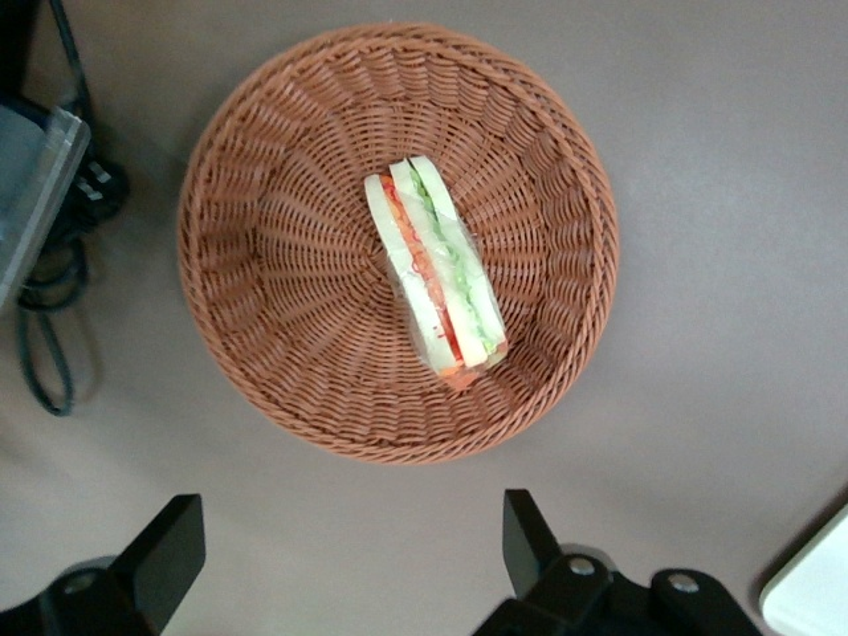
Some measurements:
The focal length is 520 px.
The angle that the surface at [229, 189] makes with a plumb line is 28 deg.
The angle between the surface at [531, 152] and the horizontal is 66 deg.
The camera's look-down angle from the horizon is 73 deg.
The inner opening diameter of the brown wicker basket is 27.1 cm.
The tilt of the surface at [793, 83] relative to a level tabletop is 0 deg.
